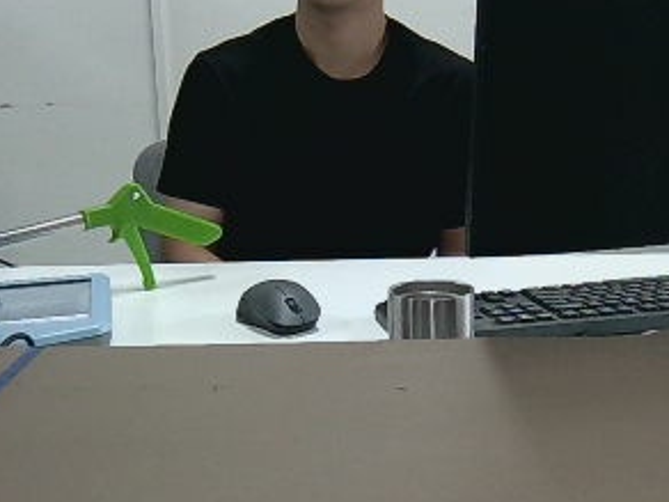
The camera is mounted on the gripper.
**distance from camera to the spot at (365, 471)? No need to be exact.**
0.46 metres.

**Is the gap between the camera and the spot at (431, 152) smaller than 1.9 metres? Return a boolean.**
True

**Tell me the distance from the viewpoint to the spot at (317, 484). No need to be exact.**
0.45 metres.

**Which is farther away in this picture, the spot at (358, 189) or the spot at (195, 331)?**
The spot at (358, 189).

**If you measured straight from the spot at (285, 383) to the spot at (358, 189) with a ruler, what would you get? No need to be exact.**
0.95 metres.

**Compute the norm of the vector from the spot at (317, 484) to the spot at (195, 331). No need to be exact.**
0.62 metres.

**What distance is the spot at (17, 409) from the camera at? No need to be exact.**
0.56 metres.

**Camera distance of the spot at (285, 383)? No need to be exact.**
0.58 metres.

